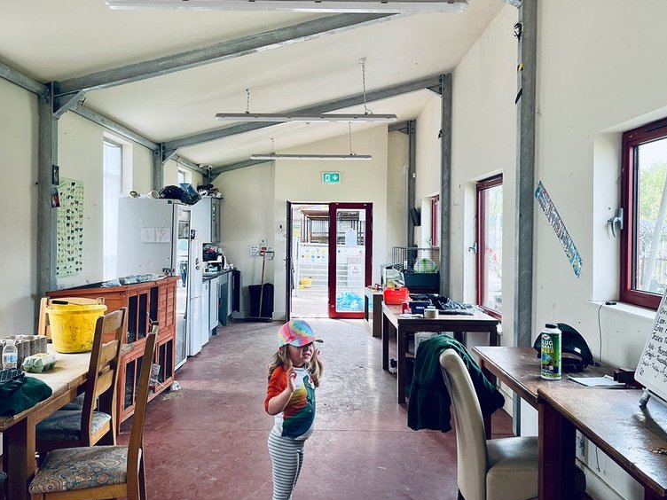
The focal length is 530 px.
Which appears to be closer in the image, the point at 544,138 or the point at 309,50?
the point at 544,138

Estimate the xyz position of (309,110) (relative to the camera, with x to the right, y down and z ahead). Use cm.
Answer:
(-30, -179, 685)

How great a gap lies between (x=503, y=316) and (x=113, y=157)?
429 cm

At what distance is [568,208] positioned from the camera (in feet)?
10.9

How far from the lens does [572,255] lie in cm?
329

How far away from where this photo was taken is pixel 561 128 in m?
3.44

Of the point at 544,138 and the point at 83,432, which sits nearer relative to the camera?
the point at 83,432

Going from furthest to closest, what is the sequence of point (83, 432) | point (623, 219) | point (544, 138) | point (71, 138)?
point (71, 138)
point (544, 138)
point (623, 219)
point (83, 432)

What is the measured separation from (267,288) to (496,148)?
212 inches

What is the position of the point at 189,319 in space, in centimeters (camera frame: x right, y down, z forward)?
(-165, 80, 606)

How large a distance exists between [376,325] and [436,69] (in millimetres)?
3578

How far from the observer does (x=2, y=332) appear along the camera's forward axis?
3586mm

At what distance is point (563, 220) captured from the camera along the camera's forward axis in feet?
11.2

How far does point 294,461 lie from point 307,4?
225 centimetres

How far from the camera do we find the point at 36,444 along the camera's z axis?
2525mm

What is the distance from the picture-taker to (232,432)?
3.91 m

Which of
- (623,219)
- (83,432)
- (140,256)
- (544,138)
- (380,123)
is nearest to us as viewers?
(83,432)

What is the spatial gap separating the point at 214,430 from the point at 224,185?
632cm

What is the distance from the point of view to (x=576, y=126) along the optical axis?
325cm

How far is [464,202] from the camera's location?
5797mm

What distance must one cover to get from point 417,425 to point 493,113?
10.4 feet

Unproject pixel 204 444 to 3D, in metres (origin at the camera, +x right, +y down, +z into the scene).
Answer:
(-0.90, 1.35, 3.67)

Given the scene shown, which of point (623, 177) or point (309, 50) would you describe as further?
point (309, 50)
